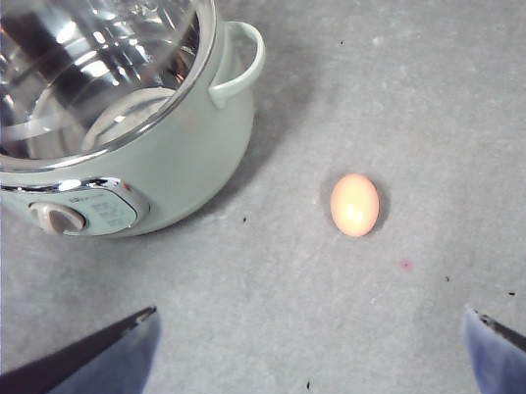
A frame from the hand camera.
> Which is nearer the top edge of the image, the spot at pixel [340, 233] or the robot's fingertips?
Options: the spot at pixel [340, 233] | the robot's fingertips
the spot at pixel [340, 233]
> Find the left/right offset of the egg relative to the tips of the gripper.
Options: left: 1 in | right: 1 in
right: 1 in
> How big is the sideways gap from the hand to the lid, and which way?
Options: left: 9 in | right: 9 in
left: 9 in
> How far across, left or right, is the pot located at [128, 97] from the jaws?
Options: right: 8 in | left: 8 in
left: 8 in
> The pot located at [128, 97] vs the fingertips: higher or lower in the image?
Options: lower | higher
higher
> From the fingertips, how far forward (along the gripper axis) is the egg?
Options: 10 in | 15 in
10 in
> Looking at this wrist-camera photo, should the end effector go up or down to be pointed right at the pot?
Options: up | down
up
